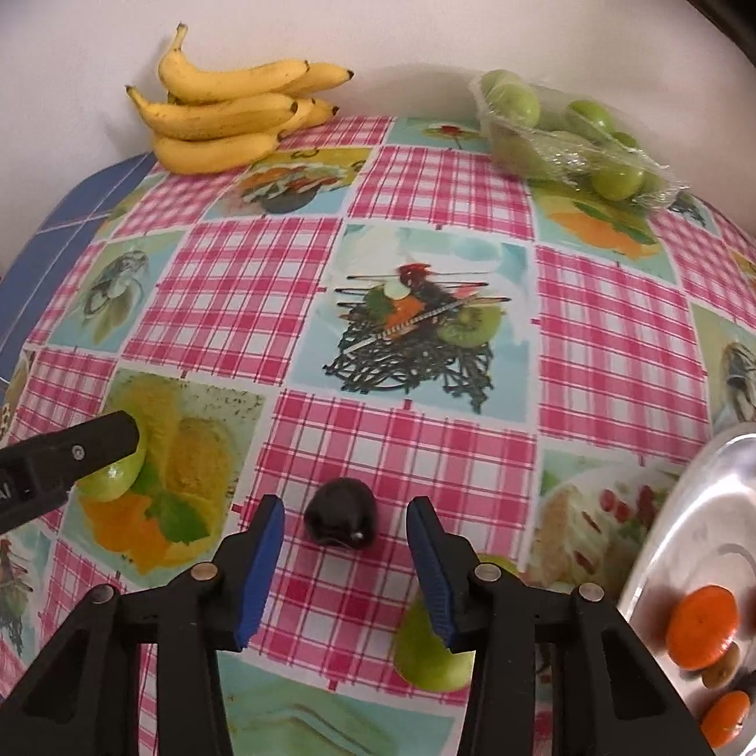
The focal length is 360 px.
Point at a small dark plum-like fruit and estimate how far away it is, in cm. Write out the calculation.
Pixel: (341, 520)
Endpoints: (303, 513), (378, 513)
Size in the image = 378 - 303 = 75 px
Real size ≈ 2.8 cm
Depth = focal length · real size / size in the image = 360 · 2.8 / 75 = 13.4 cm
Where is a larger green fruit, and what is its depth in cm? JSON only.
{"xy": [431, 657], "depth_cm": 9.1}
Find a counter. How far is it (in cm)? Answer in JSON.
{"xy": [451, 174], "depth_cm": 21.9}
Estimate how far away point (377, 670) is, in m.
0.116
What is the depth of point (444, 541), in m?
0.089
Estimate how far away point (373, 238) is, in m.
0.198
